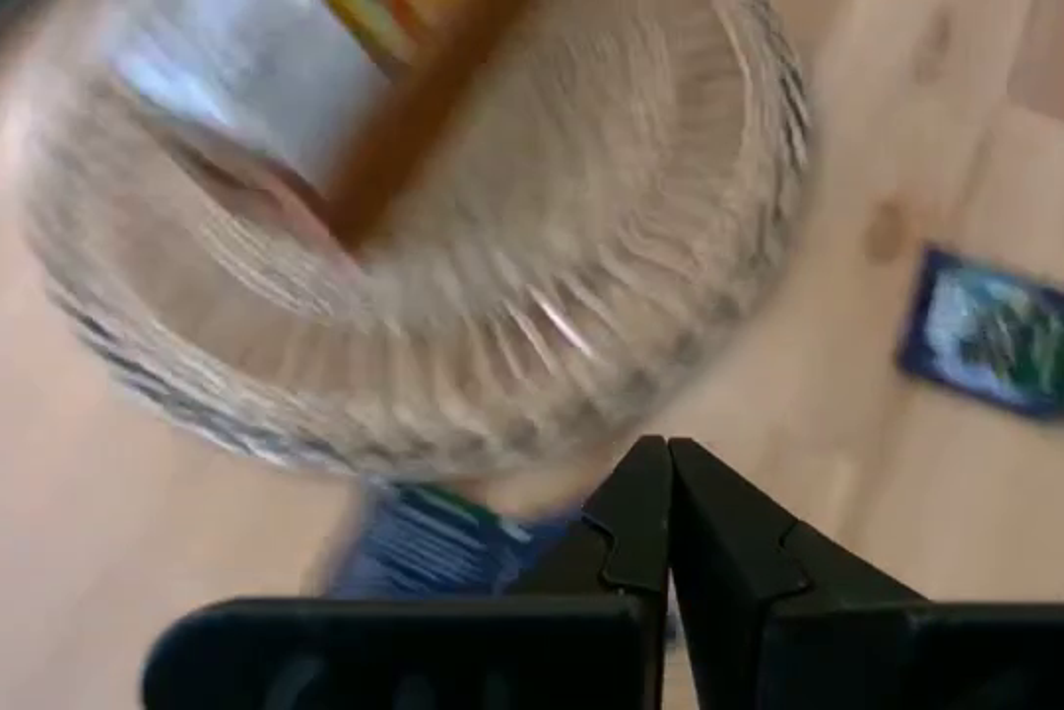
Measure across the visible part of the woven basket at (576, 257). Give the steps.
Actual span ≈ 35.3 cm
Edges: (57, 304), (796, 197)
Span in the image = √((796 - 57)² + (304 - 197)²) = 747 px
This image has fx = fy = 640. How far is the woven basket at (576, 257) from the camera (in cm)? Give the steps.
Depth = focal length × actual span / span in the image = 640 × 35.3 / 747 = 30.2 cm
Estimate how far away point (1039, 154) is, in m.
0.32
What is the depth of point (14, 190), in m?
0.32
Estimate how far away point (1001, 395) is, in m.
0.28
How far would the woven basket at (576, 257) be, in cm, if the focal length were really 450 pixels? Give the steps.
Depth = focal length × actual span / span in the image = 450 × 35.3 / 747 = 21.3 cm
